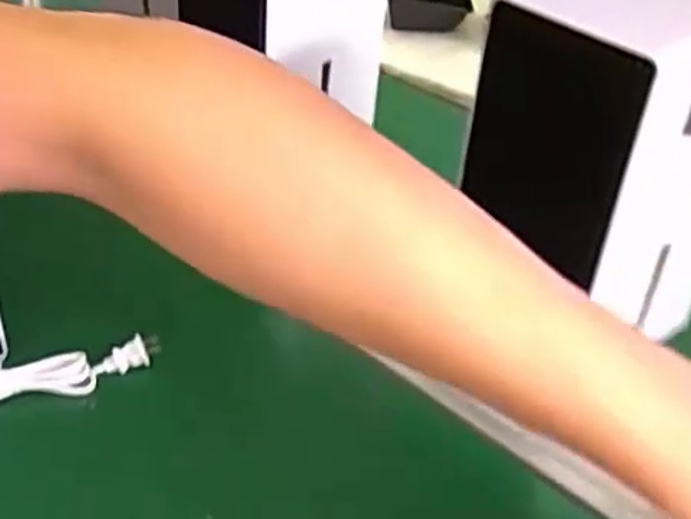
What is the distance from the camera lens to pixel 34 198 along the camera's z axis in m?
0.784

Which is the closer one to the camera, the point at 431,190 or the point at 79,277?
the point at 431,190

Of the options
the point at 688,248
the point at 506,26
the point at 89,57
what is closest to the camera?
the point at 89,57

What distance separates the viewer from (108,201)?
28.6 centimetres

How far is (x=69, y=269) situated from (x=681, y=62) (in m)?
0.554

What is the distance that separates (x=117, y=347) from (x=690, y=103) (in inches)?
20.80

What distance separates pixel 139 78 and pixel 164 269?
590mm

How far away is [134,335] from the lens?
0.816 m

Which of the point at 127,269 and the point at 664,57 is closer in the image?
the point at 664,57

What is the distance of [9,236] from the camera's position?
793 millimetres

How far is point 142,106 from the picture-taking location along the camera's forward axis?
261 mm

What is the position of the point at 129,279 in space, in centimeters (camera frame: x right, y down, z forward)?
(-21.2, 2.0, 83.4)

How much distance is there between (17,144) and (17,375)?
58.8cm

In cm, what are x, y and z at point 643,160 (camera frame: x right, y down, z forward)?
(21.0, -7.2, 64.5)

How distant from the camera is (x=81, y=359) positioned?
0.787 m

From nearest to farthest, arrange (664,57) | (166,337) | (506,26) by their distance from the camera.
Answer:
(664,57)
(506,26)
(166,337)

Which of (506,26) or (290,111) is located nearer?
(290,111)

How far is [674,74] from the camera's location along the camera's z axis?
1.991 ft

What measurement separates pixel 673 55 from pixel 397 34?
767 millimetres

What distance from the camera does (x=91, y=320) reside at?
0.834 meters

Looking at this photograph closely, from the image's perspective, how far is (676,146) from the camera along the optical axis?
0.666 meters

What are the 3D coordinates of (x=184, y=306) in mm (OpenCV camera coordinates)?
(-162, 46, 860)

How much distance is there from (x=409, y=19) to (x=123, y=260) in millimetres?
704
